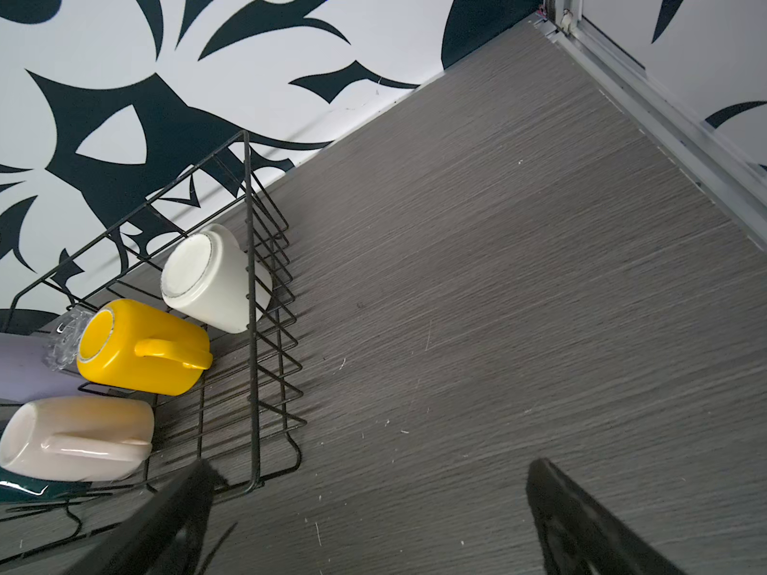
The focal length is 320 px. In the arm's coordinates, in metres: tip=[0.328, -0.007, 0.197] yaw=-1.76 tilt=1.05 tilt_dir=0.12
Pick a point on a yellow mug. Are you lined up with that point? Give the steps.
Yellow mug: at (145, 350)
Going straight down, the gripper lands at: (484, 475)
Error right in the picture ≈ -0.273 m
Error up in the picture ≈ 0.101 m
Picture right, in the arm's axes = (cos(yaw), sin(yaw)) = (cos(-1.76), sin(-1.76)) = (-0.188, -0.982)
Picture up, in the arm's axes = (-sin(yaw), cos(yaw)) = (0.982, -0.188)
Move = error right × picture right + error up × picture up = -0.273 × (-0.188, -0.982) + 0.101 × (0.982, -0.188) = (0.151, 0.249) m
Goal = tip + move = (0.328, -0.007) + (0.151, 0.249) = (0.479, 0.242) m
Length of the move = √(0.151² + 0.249²) = 0.291 m
Lined up (within 0.02 m)? 0.291 ≥ 0.02, so no
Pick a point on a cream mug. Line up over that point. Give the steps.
Cream mug: at (68, 438)
Going straight down, the gripper lands at: (484, 475)
Error right in the picture ≈ -0.348 m
Error up in the picture ≈ 0.033 m
Picture right, in the arm's axes = (cos(yaw), sin(yaw)) = (cos(-1.76), sin(-1.76)) = (-0.188, -0.982)
Picture up, in the arm's axes = (-sin(yaw), cos(yaw)) = (0.982, -0.188)
Move = error right × picture right + error up × picture up = -0.348 × (-0.188, -0.982) + 0.033 × (0.982, -0.188) = (0.098, 0.336) m
Goal = tip + move = (0.328, -0.007) + (0.098, 0.336) = (0.426, 0.329) m
Length of the move = √(0.098² + 0.336²) = 0.350 m
Already lined up (within 0.02 m)? 0.350 ≥ 0.02, so no
